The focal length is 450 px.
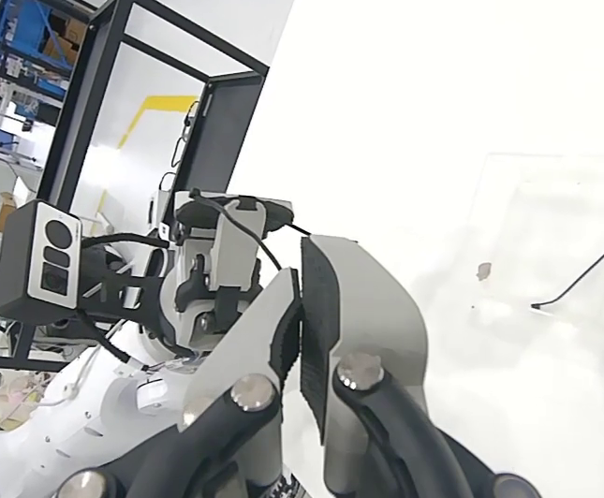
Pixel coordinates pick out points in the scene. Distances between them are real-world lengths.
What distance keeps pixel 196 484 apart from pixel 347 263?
0.056 metres

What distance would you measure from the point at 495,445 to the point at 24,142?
508.7 cm

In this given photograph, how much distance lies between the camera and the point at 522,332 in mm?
288

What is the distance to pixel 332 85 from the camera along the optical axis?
1.707 ft

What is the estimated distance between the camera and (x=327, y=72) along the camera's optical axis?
536 millimetres

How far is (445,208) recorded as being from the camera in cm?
35.9

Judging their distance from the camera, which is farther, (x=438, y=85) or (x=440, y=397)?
(x=438, y=85)

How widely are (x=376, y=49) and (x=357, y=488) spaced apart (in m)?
0.474

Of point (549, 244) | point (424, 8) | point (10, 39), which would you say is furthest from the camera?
point (10, 39)

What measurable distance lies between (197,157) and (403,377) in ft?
4.633

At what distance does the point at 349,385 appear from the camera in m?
0.083

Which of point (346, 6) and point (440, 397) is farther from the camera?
point (346, 6)

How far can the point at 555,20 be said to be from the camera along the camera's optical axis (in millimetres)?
320

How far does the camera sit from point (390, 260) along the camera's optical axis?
15.33 inches

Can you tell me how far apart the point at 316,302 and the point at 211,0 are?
11.874 feet

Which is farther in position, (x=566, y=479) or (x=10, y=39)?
(x=10, y=39)

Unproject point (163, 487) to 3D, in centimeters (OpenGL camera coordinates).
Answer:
(-2.1, -3.6, -6.8)

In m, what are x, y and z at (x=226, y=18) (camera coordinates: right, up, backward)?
(-0.509, 1.474, -2.895)

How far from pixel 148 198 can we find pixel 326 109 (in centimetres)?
270.2

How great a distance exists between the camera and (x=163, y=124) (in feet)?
10.341

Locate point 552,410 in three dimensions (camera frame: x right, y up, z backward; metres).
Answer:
(0.149, -0.099, -0.262)

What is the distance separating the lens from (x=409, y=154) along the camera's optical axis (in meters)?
0.402

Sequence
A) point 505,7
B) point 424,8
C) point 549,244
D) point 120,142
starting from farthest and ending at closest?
point 120,142, point 424,8, point 505,7, point 549,244
